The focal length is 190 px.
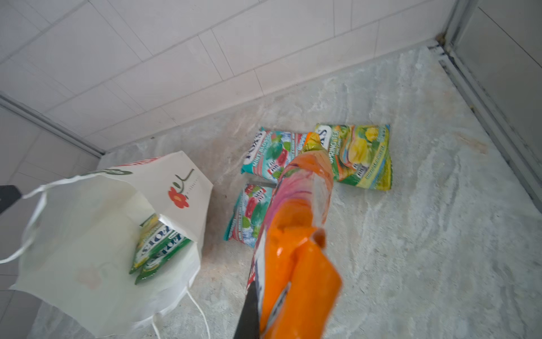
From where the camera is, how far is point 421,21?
438 millimetres

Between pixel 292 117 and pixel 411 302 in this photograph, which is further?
pixel 292 117

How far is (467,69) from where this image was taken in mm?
418

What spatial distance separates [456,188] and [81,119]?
101.9 cm

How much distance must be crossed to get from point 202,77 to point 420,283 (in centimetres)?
62.4

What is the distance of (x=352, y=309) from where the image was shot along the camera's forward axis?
0.297 m

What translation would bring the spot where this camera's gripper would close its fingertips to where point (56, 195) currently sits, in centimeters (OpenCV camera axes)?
(-25.0, -3.7, 13.8)

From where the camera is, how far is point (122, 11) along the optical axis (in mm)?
402

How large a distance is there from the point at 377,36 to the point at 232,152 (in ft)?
1.491

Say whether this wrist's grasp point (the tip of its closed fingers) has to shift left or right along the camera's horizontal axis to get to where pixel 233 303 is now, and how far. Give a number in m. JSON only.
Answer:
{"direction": "left", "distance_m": 0.051}

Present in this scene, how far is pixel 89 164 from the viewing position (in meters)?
0.767

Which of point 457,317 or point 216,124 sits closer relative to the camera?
point 457,317

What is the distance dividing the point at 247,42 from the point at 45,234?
19.69 inches

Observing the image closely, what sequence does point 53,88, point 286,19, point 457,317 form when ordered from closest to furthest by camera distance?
point 457,317, point 286,19, point 53,88

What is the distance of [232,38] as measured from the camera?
45.1 centimetres

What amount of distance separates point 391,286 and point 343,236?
9.4cm

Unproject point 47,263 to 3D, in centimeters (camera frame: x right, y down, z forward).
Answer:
(-29.5, 10.3, 26.0)

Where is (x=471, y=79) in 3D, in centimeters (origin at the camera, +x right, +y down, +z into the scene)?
(43.6, -20.2, 39.7)

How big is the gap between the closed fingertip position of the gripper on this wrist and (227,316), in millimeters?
327

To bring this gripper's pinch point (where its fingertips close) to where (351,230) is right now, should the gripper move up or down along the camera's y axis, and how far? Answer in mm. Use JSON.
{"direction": "down", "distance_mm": 31}

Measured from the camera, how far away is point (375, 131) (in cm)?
37.1

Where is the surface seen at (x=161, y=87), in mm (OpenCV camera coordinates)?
(-287, -257, 548)

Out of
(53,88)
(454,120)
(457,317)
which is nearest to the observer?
(457,317)

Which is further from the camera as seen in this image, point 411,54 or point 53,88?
point 53,88

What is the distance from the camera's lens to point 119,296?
32.6 centimetres

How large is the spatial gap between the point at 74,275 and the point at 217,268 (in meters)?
0.227

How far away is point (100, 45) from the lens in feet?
1.501
